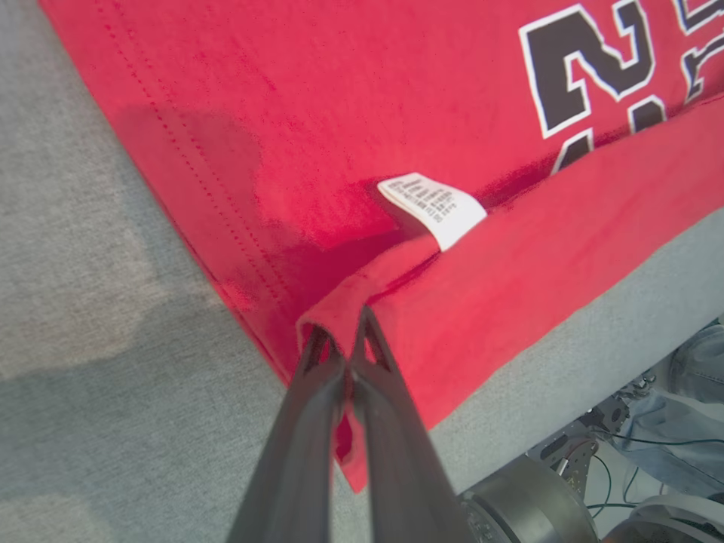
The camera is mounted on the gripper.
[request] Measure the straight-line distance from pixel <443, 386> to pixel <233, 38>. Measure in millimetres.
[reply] I get 153 millimetres.
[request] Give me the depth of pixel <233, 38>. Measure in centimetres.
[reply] Close to 10.8 centimetres.
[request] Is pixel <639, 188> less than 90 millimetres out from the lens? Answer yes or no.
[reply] No
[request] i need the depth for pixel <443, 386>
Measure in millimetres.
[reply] Roughly 166 millimetres from the viewpoint.
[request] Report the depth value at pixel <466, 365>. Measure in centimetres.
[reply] The depth is 17.0 centimetres.
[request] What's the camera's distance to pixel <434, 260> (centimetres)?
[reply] Estimated at 13.6 centimetres.
